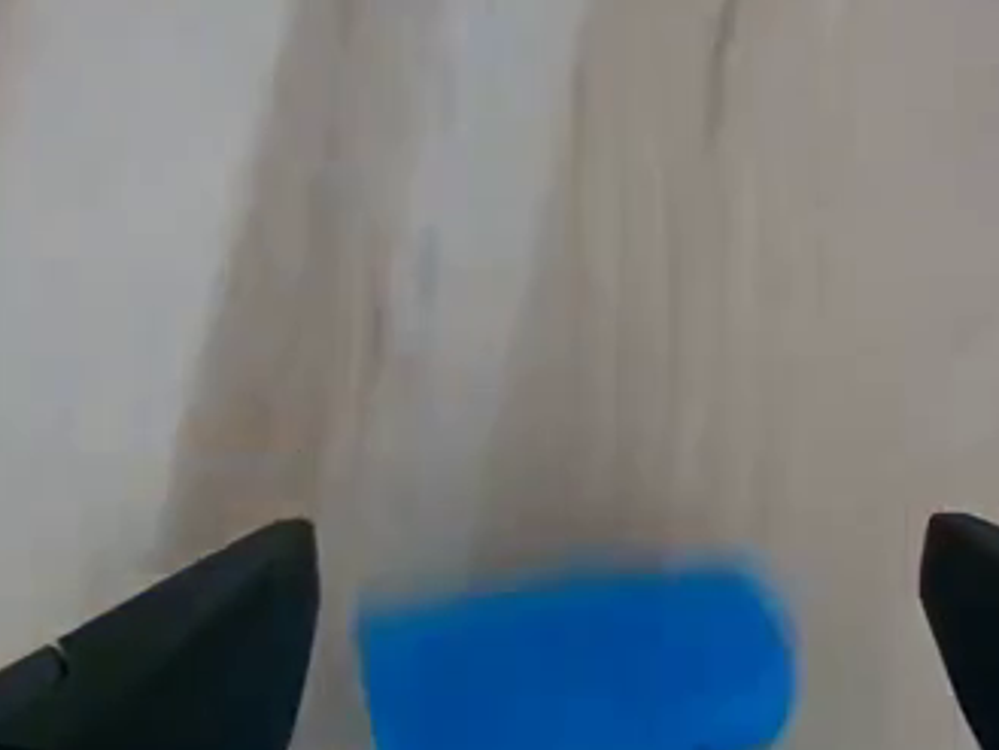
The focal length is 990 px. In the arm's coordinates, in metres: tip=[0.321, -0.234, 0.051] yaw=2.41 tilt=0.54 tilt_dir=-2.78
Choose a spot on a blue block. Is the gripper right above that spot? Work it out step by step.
Blue block: at (578, 730)
Going straight down, the gripper lands at: (500, 535)
Gap right in the picture ≈ 0.003 m
Gap up in the picture ≈ -0.024 m
Picture right, in the arm's axes = (cos(yaw), sin(yaw)) = (cos(2.41), sin(2.41)) = (-0.744, 0.668)
Picture up, in the arm's axes = (-sin(yaw), cos(yaw)) = (-0.668, -0.744)
Move = gap right × picture right + gap up × picture up = 0.003 × (-0.744, 0.668) + (-0.024) × (-0.668, -0.744) = (0.014, 0.020) m
Target = tip + move = (0.321, -0.234) + (0.014, 0.020) = (0.335, -0.214) m
Distance to move = √(0.014² + 0.020²) = 0.024 m
Lined up (within 0.02 m)? 0.024 ≥ 0.02, so no
